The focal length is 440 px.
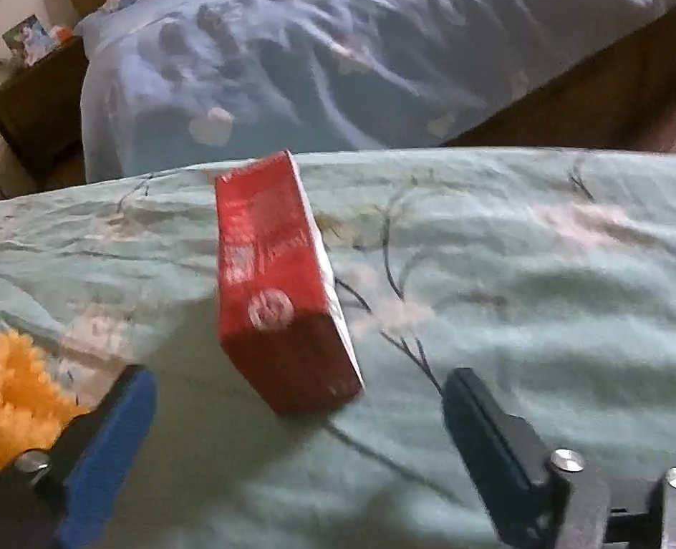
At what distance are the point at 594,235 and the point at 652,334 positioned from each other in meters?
0.049

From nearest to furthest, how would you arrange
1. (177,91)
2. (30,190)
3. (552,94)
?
(177,91), (552,94), (30,190)

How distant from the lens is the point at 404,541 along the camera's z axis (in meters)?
0.106

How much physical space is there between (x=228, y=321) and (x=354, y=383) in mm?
46

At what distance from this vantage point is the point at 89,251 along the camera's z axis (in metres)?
0.246

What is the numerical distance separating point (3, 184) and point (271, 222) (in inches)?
76.91

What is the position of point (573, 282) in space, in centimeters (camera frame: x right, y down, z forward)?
(8.5, 0.4, 14.4)

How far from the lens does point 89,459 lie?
0.073m

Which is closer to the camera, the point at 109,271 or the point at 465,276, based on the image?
the point at 465,276

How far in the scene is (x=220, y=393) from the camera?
0.156m

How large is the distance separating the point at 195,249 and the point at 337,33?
27.4 cm

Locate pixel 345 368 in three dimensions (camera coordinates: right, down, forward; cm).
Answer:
(0.2, 2.8, 12.8)

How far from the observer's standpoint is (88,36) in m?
1.321

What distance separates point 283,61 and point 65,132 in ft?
6.112

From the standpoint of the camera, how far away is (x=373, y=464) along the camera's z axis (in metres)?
0.125

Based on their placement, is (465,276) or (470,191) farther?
(470,191)

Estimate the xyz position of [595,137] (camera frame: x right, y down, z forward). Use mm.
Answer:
(521, -263, 744)

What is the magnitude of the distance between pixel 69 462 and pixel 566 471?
9.5 cm

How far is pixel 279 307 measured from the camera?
113 millimetres

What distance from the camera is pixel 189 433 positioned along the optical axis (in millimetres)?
147

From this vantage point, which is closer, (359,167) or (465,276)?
(465,276)

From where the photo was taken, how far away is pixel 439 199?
0.190 m

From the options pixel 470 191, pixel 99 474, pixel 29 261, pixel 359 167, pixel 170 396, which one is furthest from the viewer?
pixel 29 261
